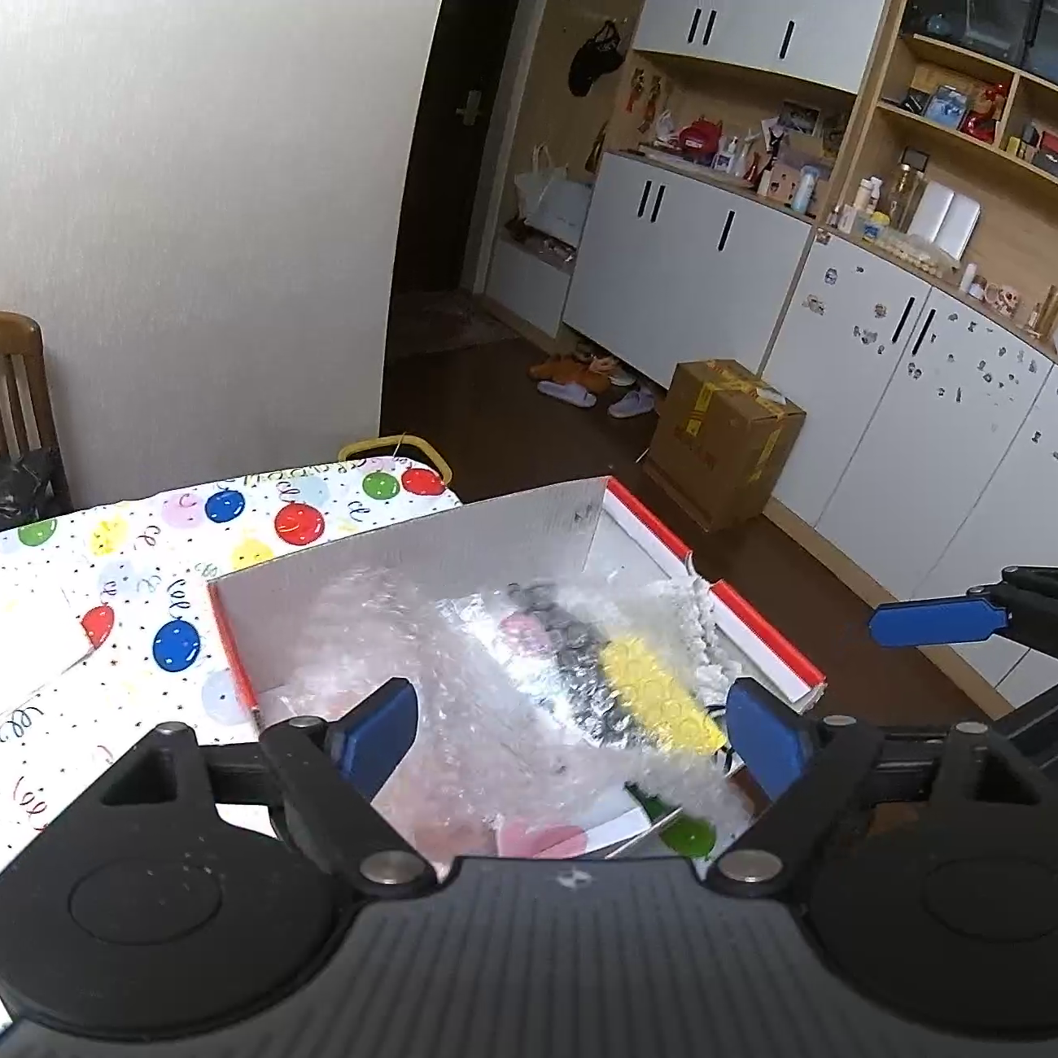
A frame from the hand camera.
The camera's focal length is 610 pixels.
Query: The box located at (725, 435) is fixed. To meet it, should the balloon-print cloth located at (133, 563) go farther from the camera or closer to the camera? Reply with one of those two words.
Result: Farther.
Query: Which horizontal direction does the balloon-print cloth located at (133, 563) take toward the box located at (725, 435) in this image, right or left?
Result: Right.
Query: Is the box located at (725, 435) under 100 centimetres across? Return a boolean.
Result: True
